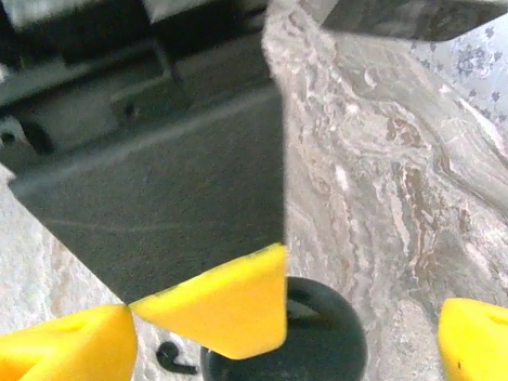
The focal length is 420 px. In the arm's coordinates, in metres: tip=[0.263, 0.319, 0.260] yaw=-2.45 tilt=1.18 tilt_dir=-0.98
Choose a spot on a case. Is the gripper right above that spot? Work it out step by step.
Case: at (314, 357)
Spot straight below the gripper: (278, 338)
Error right in the image ≈ 0.013 m
Error up in the image ≈ 0.000 m
Image right, in the arm's axes = (cos(yaw), sin(yaw)) = (cos(-2.45), sin(-2.45)) = (-0.770, -0.638)
Image up, in the arm's axes = (-sin(yaw), cos(yaw)) = (0.638, -0.770)
Move = error right * image right + error up * image up = 0.013 * (-0.770, -0.638) + 0.000 * (0.638, -0.770) = (-0.010, -0.008) m
Goal = tip + move = (0.263, 0.319) + (-0.010, -0.008) = (0.253, 0.311) m
Distance to move = sqrt((-0.010)^2 + (-0.008)^2) = 0.013 m
Lined up (within 0.02 m)? 0.013 < 0.02, so yes
